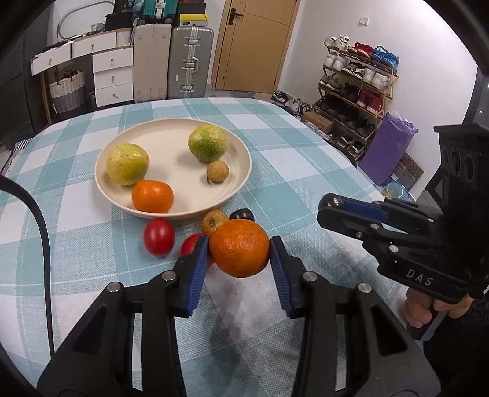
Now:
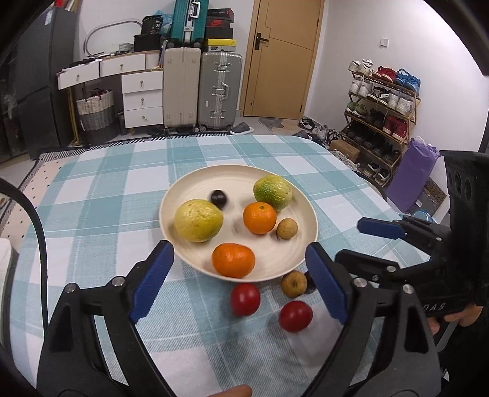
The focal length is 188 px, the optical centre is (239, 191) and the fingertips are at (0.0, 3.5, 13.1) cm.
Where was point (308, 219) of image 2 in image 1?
[243, 165]
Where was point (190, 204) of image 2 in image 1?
[118, 146]
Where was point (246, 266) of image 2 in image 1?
[162, 200]
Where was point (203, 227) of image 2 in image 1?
[126, 166]
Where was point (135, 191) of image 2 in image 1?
[85, 151]
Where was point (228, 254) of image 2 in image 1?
[144, 190]
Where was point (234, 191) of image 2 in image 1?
[174, 143]
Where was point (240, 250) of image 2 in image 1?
[156, 186]
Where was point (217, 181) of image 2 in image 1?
[158, 135]
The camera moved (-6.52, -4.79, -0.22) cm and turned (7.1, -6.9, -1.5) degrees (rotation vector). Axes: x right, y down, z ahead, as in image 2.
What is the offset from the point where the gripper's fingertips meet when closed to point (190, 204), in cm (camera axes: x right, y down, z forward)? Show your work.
In image 1: (118, 146)
Lens distortion: too large to triangulate
Depth ≈ 21.5 cm
Right of the camera = (x − centre x) × depth ÷ focal length = (190 − 239) × 21.5 ÷ 188 = -5.6 cm
Down from the camera = (y − centre y) × depth ÷ focal length = (204 − 191) × 21.5 ÷ 188 = 1.5 cm
Offset = (right, down, depth) − fingertips = (-5.6, 1.5, 21.5) − (0.0, 3.5, 13.1) = (-5.6, -2.0, 8.4) cm
Would closing now pinch that exact spot? no
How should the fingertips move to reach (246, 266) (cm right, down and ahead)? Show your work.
In image 1: (162, 200)
Lens distortion: too large to triangulate
Depth ≈ 18.5 cm
Right of the camera ≈ 0.7 cm
Down from the camera ≈ 7.8 cm
Offset = (right, down, depth) − fingertips = (0.7, 7.8, 18.5) − (0.0, 3.5, 13.1) = (0.7, 4.3, 5.4) cm
Would closing now pinch that exact spot? no
